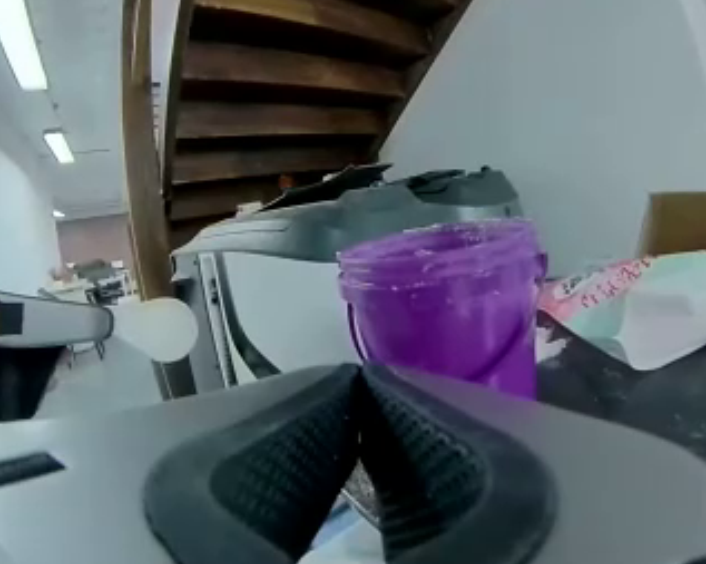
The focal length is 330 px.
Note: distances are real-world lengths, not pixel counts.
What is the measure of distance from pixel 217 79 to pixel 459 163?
1196 mm

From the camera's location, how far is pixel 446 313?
21.5 cm

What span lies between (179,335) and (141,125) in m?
1.537

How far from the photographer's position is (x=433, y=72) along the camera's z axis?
1.479 m

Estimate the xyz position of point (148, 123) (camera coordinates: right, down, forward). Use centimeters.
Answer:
(-97.2, -68.7, 131.1)

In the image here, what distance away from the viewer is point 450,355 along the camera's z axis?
0.227 meters

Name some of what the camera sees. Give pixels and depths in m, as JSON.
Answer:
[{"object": "tub", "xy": [442, 299], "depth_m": 0.211}, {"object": "scoop", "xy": [157, 328], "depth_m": 0.240}]

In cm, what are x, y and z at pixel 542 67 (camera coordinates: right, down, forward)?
(81.1, -87.1, 109.8)

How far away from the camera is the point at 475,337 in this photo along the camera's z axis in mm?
221

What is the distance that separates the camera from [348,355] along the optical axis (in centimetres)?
59.4

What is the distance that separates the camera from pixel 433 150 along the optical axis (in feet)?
5.430

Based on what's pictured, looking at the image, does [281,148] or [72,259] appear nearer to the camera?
[281,148]

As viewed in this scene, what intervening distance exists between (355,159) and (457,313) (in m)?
1.964

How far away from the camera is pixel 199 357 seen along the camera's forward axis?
2.813ft

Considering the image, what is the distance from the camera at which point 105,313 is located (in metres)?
0.211

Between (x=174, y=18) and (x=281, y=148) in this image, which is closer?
(x=174, y=18)

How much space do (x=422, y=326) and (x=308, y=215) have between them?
17.00 inches

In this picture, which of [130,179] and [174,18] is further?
[130,179]
